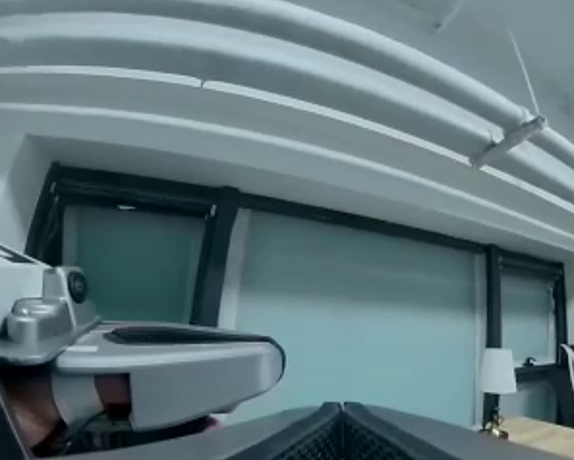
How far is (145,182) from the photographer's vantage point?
1379mm

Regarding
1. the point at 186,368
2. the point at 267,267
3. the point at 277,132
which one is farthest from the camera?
the point at 267,267

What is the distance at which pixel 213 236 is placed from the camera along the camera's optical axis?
1.354 meters

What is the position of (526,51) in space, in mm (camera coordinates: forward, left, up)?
(1706, -1831, 1519)

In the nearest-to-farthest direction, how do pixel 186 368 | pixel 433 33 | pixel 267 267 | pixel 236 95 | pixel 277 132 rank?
pixel 186 368 < pixel 236 95 < pixel 277 132 < pixel 267 267 < pixel 433 33

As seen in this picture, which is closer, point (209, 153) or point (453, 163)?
point (209, 153)

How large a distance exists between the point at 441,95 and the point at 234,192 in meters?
0.987

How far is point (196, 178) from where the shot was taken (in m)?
1.367

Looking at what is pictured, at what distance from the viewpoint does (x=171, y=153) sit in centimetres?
117.2

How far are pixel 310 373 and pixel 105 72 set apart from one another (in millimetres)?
1612

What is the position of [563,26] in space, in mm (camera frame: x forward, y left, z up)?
(1396, -1967, 1643)

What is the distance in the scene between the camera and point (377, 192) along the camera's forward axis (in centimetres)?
128.4

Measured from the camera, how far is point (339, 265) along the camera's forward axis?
1.530 metres

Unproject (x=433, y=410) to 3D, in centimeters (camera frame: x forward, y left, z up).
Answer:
(137.6, -83.4, -106.0)

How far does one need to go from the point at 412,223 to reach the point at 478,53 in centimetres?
150.8

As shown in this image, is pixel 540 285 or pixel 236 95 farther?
pixel 540 285

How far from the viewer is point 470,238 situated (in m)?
1.631

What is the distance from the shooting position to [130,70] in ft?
3.523

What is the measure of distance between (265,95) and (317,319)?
1058mm

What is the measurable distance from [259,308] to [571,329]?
7.905 ft

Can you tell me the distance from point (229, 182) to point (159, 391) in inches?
51.43

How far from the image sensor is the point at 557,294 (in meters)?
1.749

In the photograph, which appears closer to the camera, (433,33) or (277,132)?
(277,132)
